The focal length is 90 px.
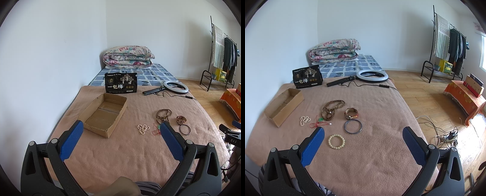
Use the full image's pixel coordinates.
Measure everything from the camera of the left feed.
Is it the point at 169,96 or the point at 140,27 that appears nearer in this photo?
the point at 169,96

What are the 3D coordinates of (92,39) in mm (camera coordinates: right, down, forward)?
(-328, -654, 915)

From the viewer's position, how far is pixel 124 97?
0.540 metres

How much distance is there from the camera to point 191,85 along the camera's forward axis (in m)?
1.505

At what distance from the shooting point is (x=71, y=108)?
1.801 feet

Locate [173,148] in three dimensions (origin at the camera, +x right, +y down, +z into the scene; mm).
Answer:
(54, 55, 73)

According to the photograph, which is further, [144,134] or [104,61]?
[104,61]

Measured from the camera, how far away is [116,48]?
1211 mm

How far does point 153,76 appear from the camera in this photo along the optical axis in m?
1.053

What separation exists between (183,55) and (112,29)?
1543 millimetres

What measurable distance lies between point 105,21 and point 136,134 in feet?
6.047

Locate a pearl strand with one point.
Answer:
(143, 128)

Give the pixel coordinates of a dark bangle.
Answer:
(184, 129)

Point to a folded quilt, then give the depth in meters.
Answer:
(128, 57), 1.245 meters

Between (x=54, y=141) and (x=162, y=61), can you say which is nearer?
(x=54, y=141)

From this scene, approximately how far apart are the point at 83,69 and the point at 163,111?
0.748m

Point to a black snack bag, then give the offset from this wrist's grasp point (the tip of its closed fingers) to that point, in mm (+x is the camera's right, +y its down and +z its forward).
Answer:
(121, 83), offset (2, -122, 541)

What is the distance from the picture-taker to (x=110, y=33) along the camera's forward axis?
57.02 inches

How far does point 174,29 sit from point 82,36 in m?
1.730

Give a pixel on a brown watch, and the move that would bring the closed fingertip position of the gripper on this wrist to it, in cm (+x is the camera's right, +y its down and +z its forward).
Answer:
(181, 119), offset (34.4, 10.5, 29.9)

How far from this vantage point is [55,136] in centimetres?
35.8

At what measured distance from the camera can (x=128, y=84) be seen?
677 millimetres
